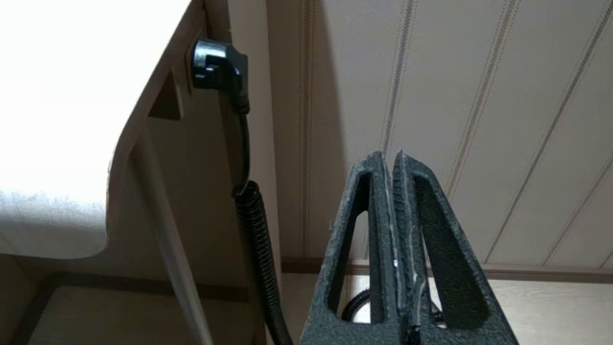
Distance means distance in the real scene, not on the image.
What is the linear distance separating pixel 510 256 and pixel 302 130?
57.1cm

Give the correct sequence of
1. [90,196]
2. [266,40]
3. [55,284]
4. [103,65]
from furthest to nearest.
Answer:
[55,284], [266,40], [103,65], [90,196]

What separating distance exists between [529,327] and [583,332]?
0.102 meters

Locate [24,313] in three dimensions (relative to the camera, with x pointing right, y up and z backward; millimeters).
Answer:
(-573, -288, -1081)

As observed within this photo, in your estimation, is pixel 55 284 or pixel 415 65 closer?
pixel 415 65

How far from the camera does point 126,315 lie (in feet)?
3.530

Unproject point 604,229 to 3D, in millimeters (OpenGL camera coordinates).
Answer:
(595, -113, -976)

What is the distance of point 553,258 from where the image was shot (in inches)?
42.07

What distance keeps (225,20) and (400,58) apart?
315 millimetres

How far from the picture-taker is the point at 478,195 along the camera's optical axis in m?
0.918

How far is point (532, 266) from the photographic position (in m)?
1.098

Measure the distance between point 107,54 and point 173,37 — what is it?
0.154ft

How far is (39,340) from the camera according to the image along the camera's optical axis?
1.047 metres

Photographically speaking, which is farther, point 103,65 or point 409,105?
point 409,105

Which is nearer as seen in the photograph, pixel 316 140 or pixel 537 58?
pixel 537 58

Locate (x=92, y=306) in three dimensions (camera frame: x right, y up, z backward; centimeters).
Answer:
(-44.2, -27.7, -109.0)

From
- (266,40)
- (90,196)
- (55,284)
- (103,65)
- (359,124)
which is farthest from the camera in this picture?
(55,284)

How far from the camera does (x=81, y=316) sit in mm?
1076

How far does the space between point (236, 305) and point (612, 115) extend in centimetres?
78.6

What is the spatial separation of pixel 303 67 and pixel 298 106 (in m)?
0.075

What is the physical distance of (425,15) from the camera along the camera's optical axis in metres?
0.641

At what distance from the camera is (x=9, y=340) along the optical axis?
1.047 metres

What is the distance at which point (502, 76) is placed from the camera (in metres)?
0.706
